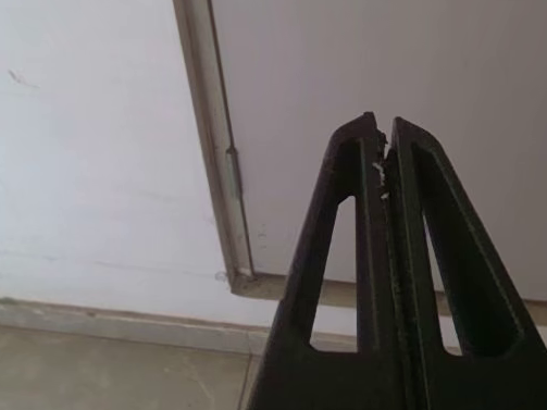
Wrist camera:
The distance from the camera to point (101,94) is 87.3cm.
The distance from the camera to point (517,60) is 75.7cm.
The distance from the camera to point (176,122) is 88.5cm.
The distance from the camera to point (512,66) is 76.6cm.
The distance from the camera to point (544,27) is 72.1cm.
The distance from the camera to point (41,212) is 107.5cm.
